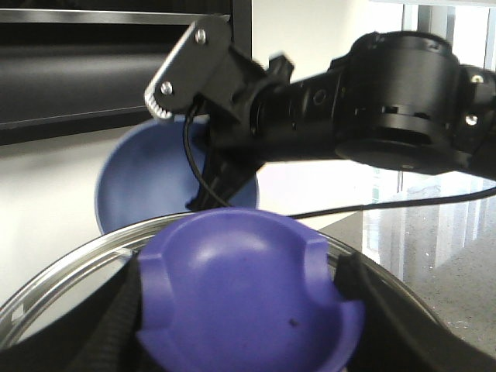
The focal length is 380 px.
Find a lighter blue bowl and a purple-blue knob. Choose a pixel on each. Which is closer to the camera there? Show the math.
Lighter blue bowl: at (148, 178), depth ~ 34.5 cm
Purple-blue knob: at (248, 294), depth ~ 10.9 cm
Depths: 10.9 < 34.5
Closer to the camera: purple-blue knob
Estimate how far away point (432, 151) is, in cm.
18.2
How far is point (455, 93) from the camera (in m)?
0.18
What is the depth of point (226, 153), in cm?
28.6
